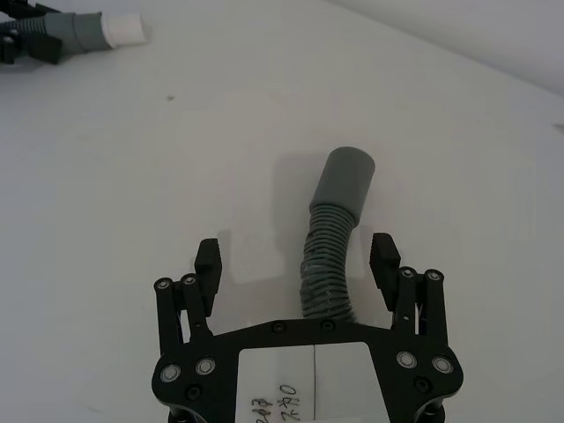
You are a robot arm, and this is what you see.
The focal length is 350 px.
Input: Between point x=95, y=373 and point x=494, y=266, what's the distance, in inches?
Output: 8.0 in
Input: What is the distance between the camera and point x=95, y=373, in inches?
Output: 6.2 in
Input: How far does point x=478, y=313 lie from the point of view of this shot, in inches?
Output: 6.6 in
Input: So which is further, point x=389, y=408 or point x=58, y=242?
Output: point x=58, y=242
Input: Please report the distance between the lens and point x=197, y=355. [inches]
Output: 4.3 in
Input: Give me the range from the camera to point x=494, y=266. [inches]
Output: 7.1 in
